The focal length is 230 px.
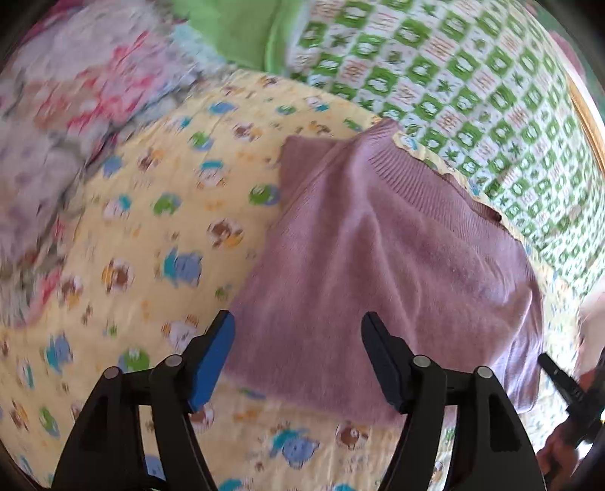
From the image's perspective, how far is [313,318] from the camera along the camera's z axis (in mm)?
154

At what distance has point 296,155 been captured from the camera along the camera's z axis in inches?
8.82

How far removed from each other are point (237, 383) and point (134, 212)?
0.177 meters

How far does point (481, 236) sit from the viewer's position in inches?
9.94

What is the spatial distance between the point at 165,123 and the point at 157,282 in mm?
195

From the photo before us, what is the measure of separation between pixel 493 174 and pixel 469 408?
412mm

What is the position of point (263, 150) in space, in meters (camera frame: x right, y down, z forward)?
(-0.039, -0.110, 0.228)

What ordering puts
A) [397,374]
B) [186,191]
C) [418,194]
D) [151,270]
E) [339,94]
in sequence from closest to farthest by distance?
[397,374]
[151,270]
[186,191]
[418,194]
[339,94]

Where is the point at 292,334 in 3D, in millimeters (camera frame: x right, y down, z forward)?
(-5, 53, 150)

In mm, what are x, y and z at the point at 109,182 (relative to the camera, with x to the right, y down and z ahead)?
(-205, -77, 180)

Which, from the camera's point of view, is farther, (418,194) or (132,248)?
(418,194)

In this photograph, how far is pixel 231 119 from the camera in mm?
234

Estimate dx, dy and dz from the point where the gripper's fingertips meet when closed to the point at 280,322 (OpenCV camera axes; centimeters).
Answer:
(-1.2, 1.0, 2.0)

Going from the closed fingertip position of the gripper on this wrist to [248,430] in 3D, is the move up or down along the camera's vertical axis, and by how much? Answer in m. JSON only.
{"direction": "down", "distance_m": 0.093}

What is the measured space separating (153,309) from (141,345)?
1.23 inches

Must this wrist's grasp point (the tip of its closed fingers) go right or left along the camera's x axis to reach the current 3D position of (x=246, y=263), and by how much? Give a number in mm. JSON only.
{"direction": "left", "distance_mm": 44}

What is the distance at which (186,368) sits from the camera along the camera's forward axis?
70 millimetres

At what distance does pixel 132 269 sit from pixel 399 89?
39.2 cm

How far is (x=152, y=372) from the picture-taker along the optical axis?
0.064 metres

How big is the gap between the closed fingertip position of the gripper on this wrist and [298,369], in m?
0.045

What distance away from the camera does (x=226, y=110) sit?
24.0 cm

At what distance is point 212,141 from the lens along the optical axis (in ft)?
0.720

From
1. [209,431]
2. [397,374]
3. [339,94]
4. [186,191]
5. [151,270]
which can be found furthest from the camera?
[339,94]

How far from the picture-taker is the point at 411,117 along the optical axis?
0.284m

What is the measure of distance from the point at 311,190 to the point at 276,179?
0.046 m

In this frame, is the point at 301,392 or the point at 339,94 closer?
the point at 301,392

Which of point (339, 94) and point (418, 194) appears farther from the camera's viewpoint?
point (339, 94)
